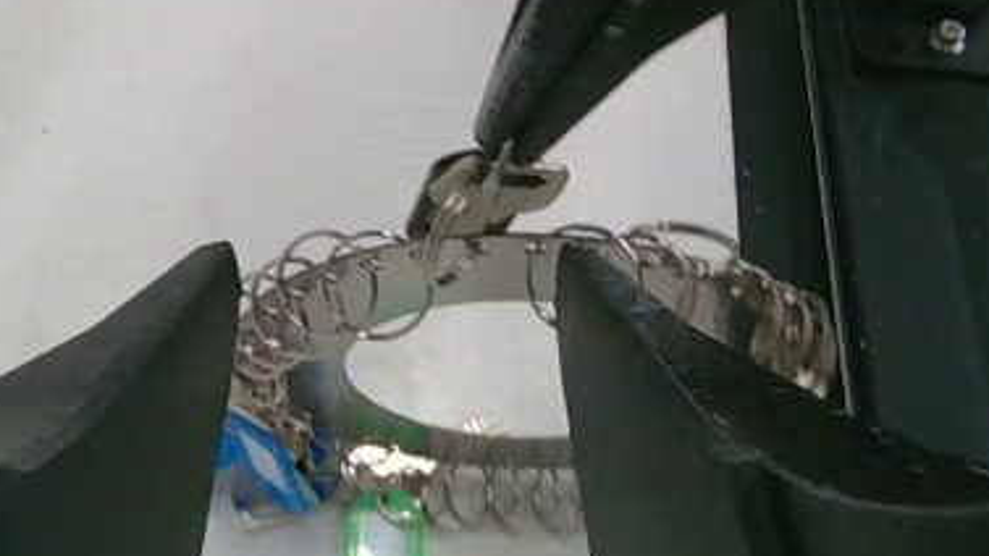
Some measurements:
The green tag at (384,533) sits 17.9 centimetres from the gripper's fingertips.
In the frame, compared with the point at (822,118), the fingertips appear lower.
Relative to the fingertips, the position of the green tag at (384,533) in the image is lower.
